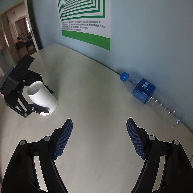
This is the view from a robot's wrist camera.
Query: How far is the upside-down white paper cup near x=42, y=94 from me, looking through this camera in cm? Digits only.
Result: 22
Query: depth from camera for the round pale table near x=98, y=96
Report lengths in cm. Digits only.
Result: 28
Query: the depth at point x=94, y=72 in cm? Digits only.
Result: 36
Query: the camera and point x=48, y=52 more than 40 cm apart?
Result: Yes
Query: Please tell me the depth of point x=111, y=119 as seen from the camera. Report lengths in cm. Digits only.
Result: 24
